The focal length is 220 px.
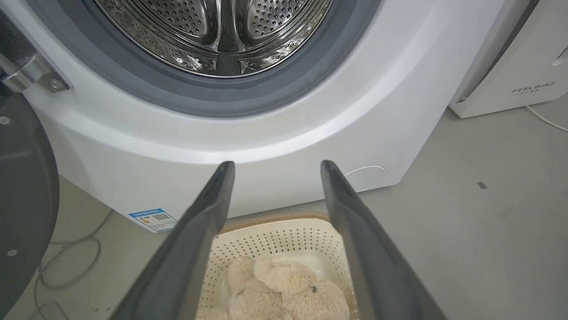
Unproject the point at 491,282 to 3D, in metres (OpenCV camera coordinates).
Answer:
(0.421, 0.252, 0.404)

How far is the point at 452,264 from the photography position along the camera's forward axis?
1.427 ft

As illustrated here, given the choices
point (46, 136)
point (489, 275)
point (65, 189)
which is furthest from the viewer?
point (65, 189)

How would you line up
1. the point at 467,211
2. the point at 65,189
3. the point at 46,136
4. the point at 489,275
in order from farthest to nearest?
the point at 65,189, the point at 467,211, the point at 489,275, the point at 46,136

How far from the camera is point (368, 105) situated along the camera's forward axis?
0.31 m

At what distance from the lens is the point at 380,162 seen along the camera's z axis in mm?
435

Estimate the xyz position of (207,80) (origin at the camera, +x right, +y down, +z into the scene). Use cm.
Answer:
(-11.5, -11.8, 34.1)

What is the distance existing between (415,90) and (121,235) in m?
0.73

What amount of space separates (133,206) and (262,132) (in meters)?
0.30

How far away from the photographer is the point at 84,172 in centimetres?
32.1

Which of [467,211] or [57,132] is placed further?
[467,211]

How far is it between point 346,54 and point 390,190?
0.41 m

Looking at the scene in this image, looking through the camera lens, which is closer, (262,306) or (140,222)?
(262,306)

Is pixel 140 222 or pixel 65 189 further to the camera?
pixel 65 189

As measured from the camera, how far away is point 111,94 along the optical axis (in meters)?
0.26

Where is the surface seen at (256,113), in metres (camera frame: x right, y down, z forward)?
(-0.036, -0.060, 0.315)

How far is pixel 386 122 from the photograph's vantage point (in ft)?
1.12

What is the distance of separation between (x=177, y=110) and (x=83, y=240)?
22.05 inches

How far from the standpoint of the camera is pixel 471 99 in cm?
60.1

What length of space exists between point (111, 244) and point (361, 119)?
0.67 metres

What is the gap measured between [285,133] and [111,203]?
0.35 metres

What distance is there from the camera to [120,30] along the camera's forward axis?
27.7 cm

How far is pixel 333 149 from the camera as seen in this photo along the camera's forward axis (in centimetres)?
37.3
